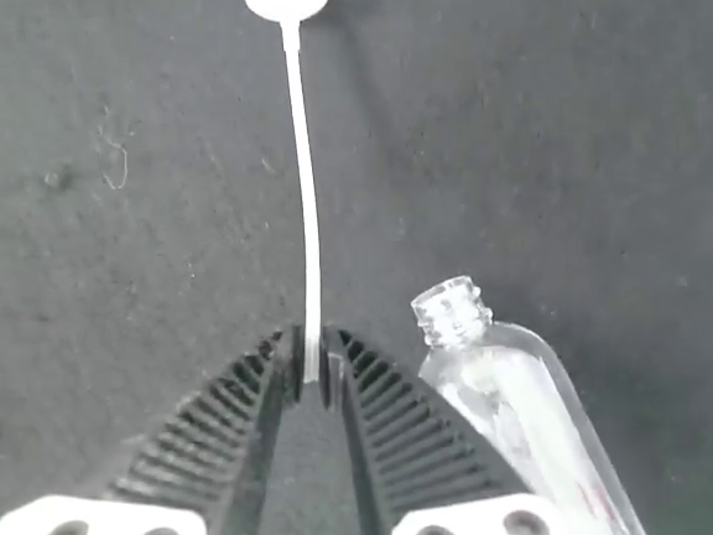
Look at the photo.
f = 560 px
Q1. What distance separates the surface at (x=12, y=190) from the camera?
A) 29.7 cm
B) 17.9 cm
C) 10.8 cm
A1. B

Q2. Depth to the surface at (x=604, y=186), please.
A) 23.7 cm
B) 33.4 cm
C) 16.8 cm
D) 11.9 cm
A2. C

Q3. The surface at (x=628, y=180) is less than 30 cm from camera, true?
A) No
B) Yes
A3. B

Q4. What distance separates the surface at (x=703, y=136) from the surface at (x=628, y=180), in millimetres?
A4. 24 mm.

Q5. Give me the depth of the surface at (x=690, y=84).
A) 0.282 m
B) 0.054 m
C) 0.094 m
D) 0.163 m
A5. D

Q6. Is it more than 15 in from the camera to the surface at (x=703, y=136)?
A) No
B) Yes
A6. A

